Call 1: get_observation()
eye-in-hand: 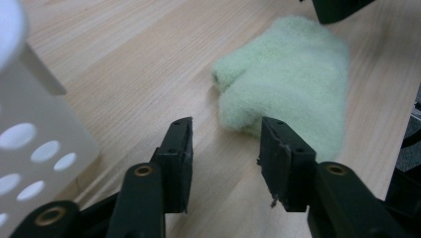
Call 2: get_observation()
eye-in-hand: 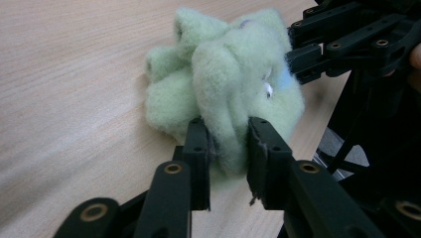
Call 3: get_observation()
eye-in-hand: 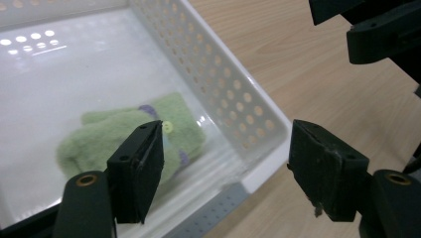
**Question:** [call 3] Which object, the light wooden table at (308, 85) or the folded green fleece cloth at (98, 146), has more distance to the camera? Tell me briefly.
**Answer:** the light wooden table

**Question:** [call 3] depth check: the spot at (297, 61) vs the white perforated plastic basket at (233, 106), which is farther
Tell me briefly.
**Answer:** That's the spot at (297, 61).

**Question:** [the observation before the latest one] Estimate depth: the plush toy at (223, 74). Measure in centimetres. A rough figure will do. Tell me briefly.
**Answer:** The plush toy at (223, 74) sits about 8 cm away.

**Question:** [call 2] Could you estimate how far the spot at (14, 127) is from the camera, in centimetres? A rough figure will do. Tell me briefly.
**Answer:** Estimated at 9 cm.

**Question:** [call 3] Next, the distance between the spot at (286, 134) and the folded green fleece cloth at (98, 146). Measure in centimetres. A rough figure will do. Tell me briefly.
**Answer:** The distance is about 14 cm.

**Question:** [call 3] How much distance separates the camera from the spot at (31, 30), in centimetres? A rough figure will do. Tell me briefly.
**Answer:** Around 24 cm.

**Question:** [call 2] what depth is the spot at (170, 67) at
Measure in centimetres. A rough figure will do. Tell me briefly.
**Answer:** Roughly 10 cm.

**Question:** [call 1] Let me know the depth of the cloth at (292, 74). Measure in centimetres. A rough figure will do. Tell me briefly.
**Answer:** Close to 12 cm.

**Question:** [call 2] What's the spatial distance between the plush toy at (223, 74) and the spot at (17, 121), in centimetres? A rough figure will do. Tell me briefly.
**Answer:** It comes to 9 cm.

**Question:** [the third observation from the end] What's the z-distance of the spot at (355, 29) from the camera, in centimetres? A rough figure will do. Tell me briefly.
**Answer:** Looks like 18 cm.

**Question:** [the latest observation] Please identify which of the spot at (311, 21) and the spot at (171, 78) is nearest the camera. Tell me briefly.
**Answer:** The spot at (171, 78) is nearer the lens.

